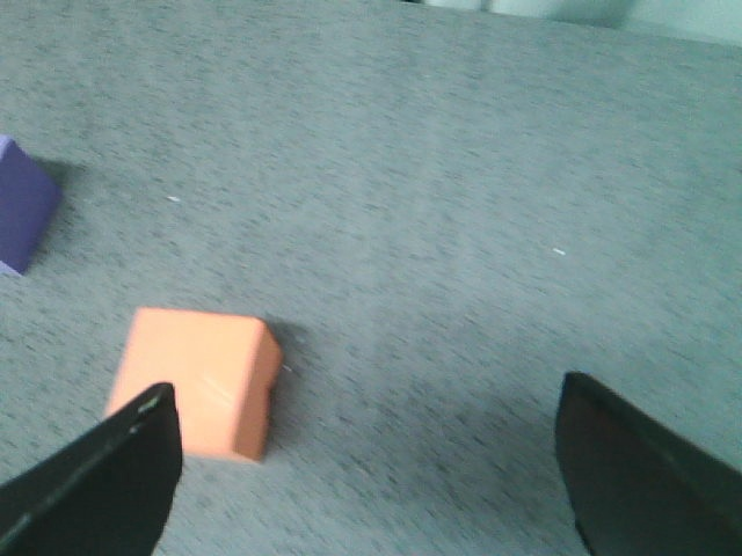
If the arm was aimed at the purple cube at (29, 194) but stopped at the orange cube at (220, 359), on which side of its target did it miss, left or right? right
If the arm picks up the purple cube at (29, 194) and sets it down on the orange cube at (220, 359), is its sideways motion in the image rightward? yes
